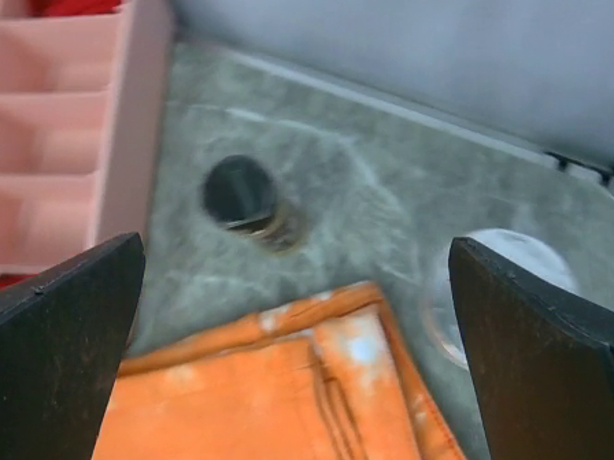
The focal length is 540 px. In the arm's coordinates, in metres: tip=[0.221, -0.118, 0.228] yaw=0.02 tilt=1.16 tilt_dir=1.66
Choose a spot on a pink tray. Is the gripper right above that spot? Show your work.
Pink tray: at (37, 221)
Going straight down, the gripper lands at: (361, 298)
Offset right in the picture ≈ -0.235 m
Offset up in the picture ≈ 0.058 m
Picture right, in the arm's axes = (cos(yaw), sin(yaw)) = (cos(0.02), sin(0.02)) = (1.000, 0.020)
Picture up, in the arm's axes = (-sin(yaw), cos(yaw)) = (-0.020, 1.000)
Move = offset right * picture right + offset up * picture up = -0.235 * (1.000, 0.020) + 0.058 * (-0.020, 1.000) = (-0.236, 0.053) m
Target = tip + move = (0.221, -0.118) + (-0.236, 0.053) = (-0.015, -0.065) m
Distance to move = sqrt((-0.236)^2 + 0.053^2) = 0.242 m
Lined up (within 0.02 m)? 0.242 >= 0.02, so no
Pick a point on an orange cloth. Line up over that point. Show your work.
Orange cloth: at (293, 410)
Going straight down, the gripper lands at: (361, 298)
Offset right in the picture ≈ -0.040 m
Offset up in the picture ≈ -0.064 m
Picture right, in the arm's axes = (cos(yaw), sin(yaw)) = (cos(0.02), sin(0.02)) = (1.000, 0.020)
Picture up, in the arm's axes = (-sin(yaw), cos(yaw)) = (-0.020, 1.000)
Move = offset right * picture right + offset up * picture up = -0.040 * (1.000, 0.020) + (-0.064) * (-0.020, 1.000) = (-0.039, -0.065) m
Target = tip + move = (0.221, -0.118) + (-0.039, -0.065) = (0.182, -0.183) m
Distance to move = sqrt((-0.039)^2 + (-0.065)^2) = 0.076 m
Lined up before moving (within 0.02 m)? 0.076 >= 0.02, so no
